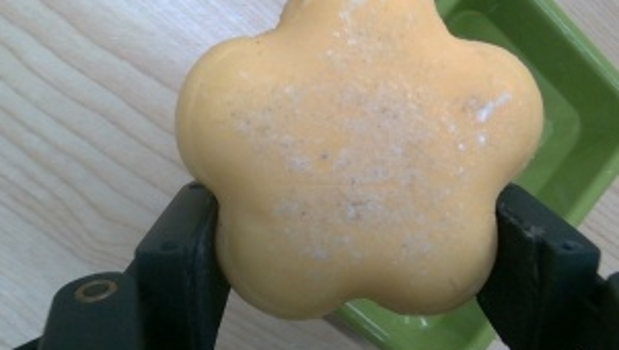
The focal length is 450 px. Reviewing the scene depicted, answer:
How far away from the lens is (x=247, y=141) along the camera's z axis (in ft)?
0.226

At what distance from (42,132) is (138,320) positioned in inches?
5.10

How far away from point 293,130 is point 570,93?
0.152 meters

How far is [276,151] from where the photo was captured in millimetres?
69

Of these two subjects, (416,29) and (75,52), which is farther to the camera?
(75,52)

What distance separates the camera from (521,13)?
0.160 metres

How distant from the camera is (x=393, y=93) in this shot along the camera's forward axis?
7.0cm

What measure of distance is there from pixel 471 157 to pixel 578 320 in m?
0.031

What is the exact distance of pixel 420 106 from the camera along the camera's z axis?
7.0cm

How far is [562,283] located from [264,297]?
0.155ft

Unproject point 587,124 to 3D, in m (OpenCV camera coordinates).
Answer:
(0.111, -0.020, 0.176)

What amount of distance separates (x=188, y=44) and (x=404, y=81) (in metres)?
0.122

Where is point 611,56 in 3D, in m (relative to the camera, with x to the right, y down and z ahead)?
(0.138, -0.054, 0.201)

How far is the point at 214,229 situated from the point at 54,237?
0.115 metres

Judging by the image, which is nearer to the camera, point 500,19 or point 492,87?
point 492,87

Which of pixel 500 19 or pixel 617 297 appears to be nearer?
pixel 617 297

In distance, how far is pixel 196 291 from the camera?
68 mm

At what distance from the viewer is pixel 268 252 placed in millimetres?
72

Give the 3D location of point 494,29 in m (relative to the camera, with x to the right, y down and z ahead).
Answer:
(0.073, -0.057, 0.175)

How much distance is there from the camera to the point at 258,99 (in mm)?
69

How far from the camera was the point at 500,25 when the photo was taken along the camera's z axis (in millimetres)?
172
